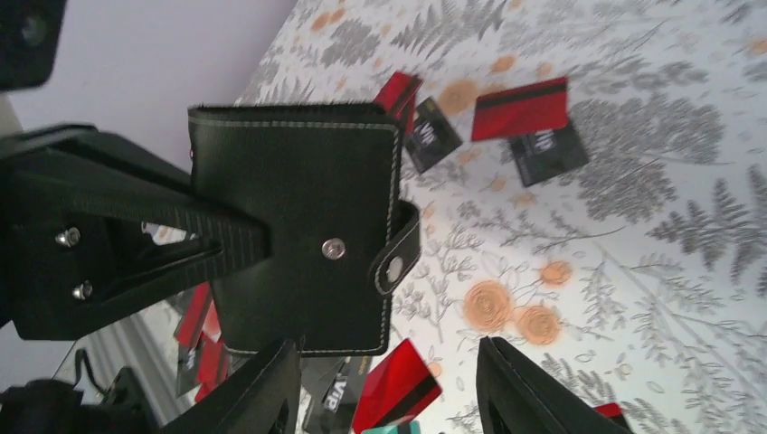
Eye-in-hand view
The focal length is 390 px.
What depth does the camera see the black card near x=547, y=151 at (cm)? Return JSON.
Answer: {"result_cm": 32.1}
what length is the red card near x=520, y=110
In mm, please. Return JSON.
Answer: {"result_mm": 83}
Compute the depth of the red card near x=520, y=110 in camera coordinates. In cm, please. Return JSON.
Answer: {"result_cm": 35.2}
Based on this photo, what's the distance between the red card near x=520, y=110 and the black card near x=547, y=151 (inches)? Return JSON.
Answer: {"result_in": 2.1}
